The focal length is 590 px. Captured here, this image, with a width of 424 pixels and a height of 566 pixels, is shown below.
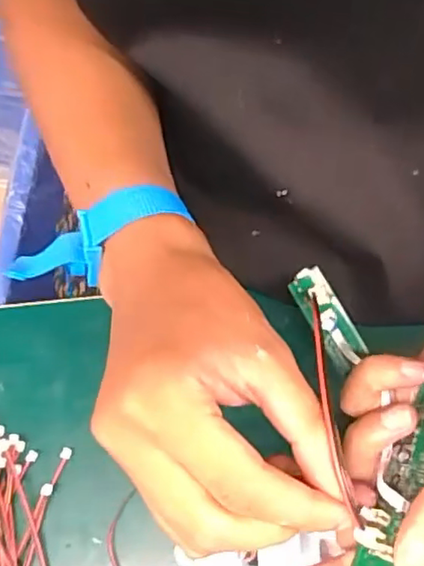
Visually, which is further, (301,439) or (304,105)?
(304,105)

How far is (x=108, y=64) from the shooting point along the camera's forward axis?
33.0cm

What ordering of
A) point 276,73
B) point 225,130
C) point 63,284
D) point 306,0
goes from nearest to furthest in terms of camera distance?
point 306,0 < point 276,73 < point 225,130 < point 63,284

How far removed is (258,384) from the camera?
0.689 ft

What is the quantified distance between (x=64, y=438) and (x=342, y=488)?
0.572 ft

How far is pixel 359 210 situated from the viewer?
0.959 ft

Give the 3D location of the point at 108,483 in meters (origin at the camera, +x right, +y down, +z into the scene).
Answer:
(-0.053, 0.105, 0.313)

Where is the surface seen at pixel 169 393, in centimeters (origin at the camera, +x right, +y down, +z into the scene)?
(-1.3, 3.5, 19.1)

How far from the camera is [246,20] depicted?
268 mm

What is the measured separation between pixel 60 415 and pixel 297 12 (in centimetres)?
23.0

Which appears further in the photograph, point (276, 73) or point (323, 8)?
point (276, 73)

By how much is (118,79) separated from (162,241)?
0.122 meters

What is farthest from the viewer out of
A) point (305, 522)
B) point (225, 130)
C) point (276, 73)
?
point (225, 130)

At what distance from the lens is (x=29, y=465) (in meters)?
0.318

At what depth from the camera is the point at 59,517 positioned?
1.014 ft

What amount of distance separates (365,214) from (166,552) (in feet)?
0.647

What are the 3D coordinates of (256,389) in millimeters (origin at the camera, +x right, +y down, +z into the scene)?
(16, 38, 210)

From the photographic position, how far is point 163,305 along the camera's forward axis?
8.46 inches

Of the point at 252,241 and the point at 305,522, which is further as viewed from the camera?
the point at 252,241

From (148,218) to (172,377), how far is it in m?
0.091

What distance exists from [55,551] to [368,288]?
0.206 metres

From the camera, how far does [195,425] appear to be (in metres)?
0.190

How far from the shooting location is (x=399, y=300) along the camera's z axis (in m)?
0.289
